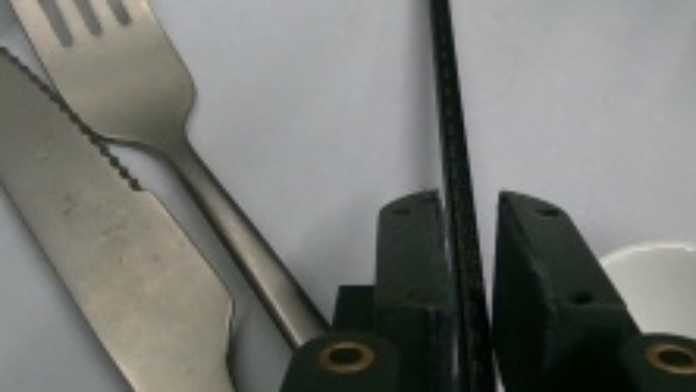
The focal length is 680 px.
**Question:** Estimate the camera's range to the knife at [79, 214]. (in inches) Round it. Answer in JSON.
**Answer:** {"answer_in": 5}

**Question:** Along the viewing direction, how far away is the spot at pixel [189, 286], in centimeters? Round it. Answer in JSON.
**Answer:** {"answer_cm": 12}

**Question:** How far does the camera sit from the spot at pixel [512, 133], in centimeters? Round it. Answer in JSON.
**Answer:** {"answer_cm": 15}

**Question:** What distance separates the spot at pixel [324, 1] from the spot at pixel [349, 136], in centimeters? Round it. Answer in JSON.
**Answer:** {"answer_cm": 4}

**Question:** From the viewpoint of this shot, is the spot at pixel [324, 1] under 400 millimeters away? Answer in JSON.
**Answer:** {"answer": true}

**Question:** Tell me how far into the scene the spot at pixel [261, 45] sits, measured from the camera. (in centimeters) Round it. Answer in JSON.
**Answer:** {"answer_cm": 15}

